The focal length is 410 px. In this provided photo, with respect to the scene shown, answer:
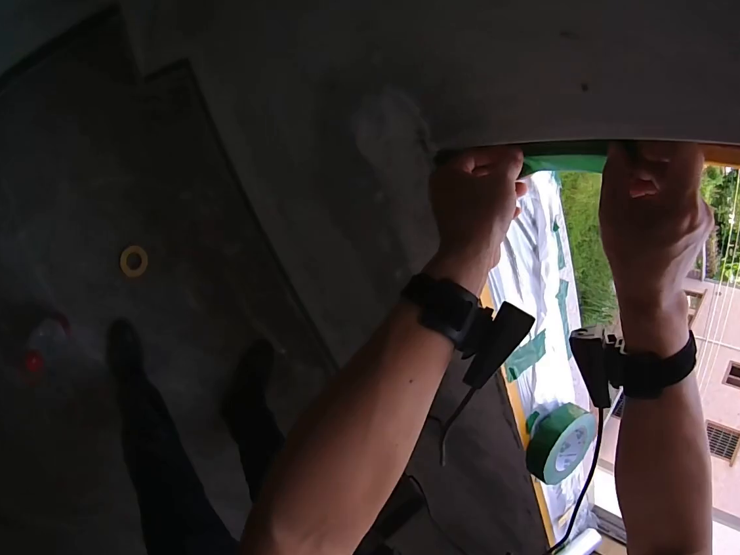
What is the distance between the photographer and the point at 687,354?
226 mm

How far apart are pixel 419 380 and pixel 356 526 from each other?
0.376ft

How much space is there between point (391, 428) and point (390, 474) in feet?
0.127

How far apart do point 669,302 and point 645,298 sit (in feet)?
0.070

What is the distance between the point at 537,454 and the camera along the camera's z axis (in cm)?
50.1

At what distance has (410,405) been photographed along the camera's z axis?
26.5cm

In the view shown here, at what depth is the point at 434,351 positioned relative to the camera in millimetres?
276

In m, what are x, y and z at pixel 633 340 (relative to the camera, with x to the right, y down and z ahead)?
(0.190, 0.043, 0.246)

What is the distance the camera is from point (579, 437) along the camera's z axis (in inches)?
20.90

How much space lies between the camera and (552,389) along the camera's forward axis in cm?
51.3

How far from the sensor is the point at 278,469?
0.242 metres

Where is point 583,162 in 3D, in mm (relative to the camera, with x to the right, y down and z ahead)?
(191, -111, 325)

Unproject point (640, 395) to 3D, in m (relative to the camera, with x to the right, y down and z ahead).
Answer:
(0.201, 0.086, 0.244)

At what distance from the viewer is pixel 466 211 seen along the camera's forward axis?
30.0cm

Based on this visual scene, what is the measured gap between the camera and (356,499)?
9.51 inches
